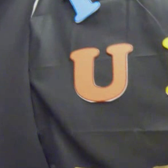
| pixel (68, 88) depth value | 971 millimetres |
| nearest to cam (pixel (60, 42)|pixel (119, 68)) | pixel (119, 68) |
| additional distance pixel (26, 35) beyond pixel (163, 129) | 319 millimetres |
